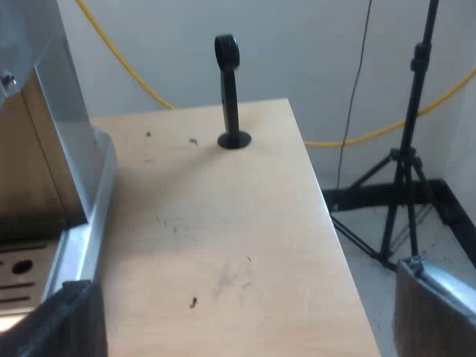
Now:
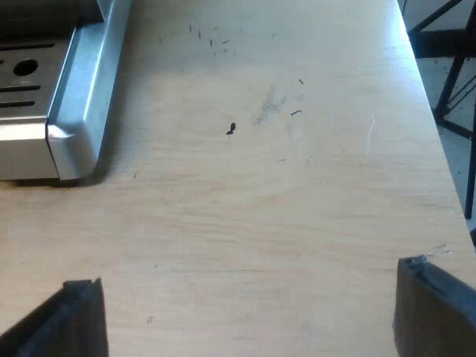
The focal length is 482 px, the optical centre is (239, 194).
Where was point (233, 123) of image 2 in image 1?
[195, 298]
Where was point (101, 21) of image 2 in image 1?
[86, 223]
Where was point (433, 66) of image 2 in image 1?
[373, 214]
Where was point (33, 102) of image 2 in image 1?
[29, 297]
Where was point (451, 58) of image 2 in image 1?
[387, 207]
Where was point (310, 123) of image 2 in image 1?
[258, 294]
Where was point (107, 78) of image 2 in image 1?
[89, 269]
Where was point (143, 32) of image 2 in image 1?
[118, 223]
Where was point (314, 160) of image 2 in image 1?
[262, 326]
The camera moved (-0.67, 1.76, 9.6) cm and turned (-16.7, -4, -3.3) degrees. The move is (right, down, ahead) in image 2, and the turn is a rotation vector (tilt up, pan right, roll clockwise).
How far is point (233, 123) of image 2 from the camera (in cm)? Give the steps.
Same point in image 1: (195, 298)
Lens distortion: small
With the camera's turn undone = (195, 298) rotated by (16.7, 4, 3.3) degrees = (228, 154)
Shift in y = 154 - 123 = 31 px
Pixels from centre = 154 - 194 = -40 px
Depth = (focal length * move down - pixels from centre * move ahead) / shift = (482 * 1.76 - (-40) * 9.6) / 31 = (848.32 - (-384)) / 31 = 1232.32 / 31 = 39.8 cm
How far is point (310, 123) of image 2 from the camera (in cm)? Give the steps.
Same point in image 1: (258, 294)
Lens distortion: small
With the camera's turn undone = (258, 294) rotated by (16.7, 4, 3.3) degrees = (290, 154)
Shift in y = 154 - 123 = 31 px
Pixels from centre = 154 - 194 = -40 px
Depth = (focal length * move down - pixels from centre * move ahead) / shift = (482 * 1.76 - (-40) * 9.6) / 31 = (848.32 - (-384)) / 31 = 1232.32 / 31 = 39.8 cm
